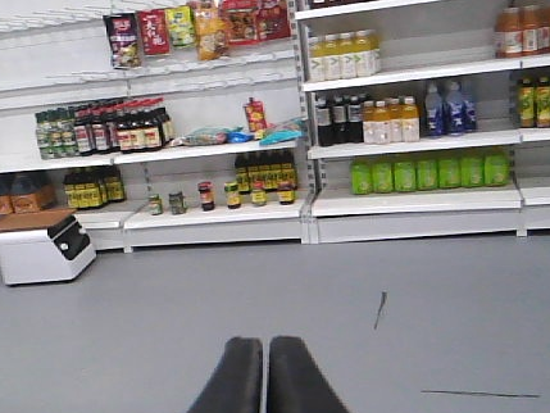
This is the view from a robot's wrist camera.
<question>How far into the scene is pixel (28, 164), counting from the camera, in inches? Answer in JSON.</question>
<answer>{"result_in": 127.6}</answer>
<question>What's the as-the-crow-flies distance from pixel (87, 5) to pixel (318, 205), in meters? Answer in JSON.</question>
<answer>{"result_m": 1.515}</answer>
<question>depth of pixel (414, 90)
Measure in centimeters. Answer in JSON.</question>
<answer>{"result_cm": 288.4}</answer>
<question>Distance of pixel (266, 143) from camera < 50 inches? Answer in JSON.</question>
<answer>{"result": false}</answer>
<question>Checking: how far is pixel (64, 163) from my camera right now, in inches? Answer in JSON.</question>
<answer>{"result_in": 122.6}</answer>
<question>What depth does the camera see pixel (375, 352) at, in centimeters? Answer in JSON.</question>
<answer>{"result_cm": 191.7}</answer>
